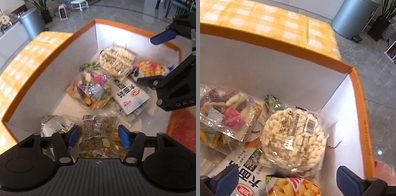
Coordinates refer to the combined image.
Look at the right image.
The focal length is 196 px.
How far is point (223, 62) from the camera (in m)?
0.237
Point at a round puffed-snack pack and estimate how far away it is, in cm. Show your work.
Pixel: (294, 139)
Edge pixels: (261, 133), (325, 147)
Size in the image = √((325 - 261)² + (147 - 133)²) = 66 px
Real size ≈ 8.1 cm
Distance = focal length × real size / size in the image = 196 × 8.1 / 66 = 24.1 cm
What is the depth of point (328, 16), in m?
1.400
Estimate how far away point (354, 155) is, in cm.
20.6
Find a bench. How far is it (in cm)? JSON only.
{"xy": [229, 13], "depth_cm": 40.8}
